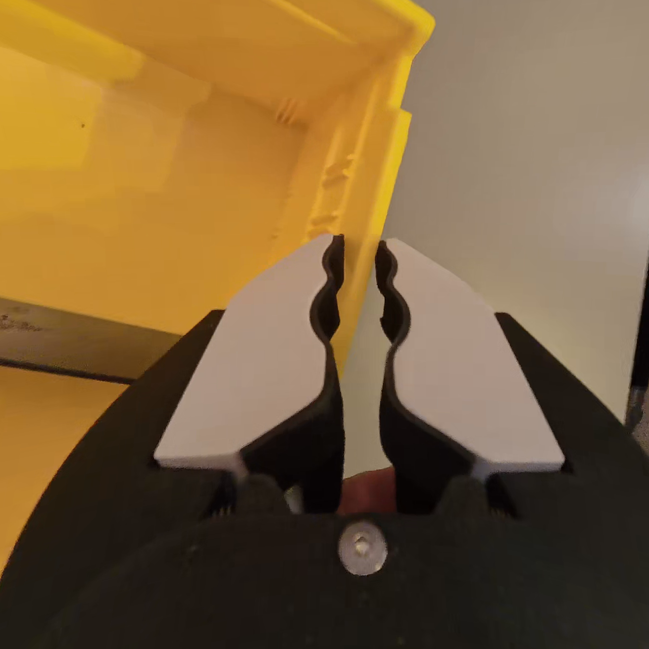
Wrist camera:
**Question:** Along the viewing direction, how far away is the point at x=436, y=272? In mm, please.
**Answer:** 105

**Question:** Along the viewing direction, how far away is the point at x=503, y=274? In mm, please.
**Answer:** 269

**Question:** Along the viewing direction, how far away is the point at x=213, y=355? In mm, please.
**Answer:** 85

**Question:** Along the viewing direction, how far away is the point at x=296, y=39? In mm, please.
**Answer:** 148

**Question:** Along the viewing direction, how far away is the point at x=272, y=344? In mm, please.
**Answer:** 87

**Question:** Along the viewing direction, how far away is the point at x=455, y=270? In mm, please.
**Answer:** 256

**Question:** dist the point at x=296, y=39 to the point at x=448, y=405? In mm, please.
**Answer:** 153

